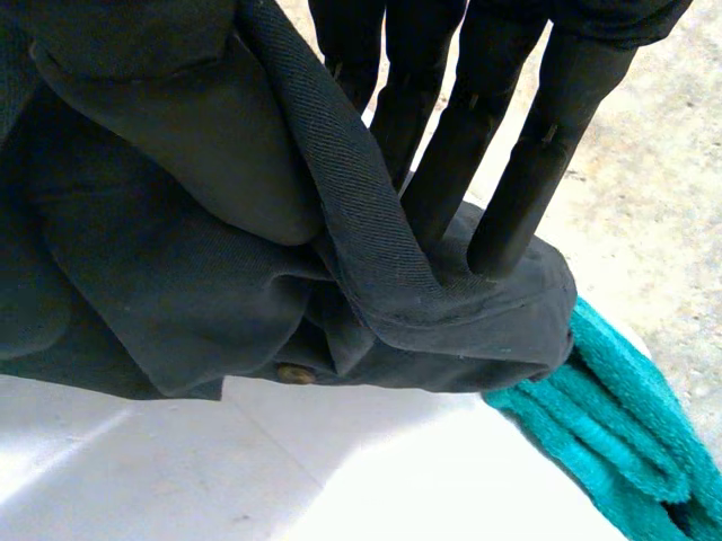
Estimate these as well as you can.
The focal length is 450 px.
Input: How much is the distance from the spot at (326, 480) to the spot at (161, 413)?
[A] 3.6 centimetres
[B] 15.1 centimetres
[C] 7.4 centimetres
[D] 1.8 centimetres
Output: C
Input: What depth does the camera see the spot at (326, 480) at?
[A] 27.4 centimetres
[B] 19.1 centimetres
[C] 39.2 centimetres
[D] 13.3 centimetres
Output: B
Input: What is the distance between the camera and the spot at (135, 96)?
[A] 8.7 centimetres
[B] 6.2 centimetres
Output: B
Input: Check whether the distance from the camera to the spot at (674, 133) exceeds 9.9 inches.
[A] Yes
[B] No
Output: A
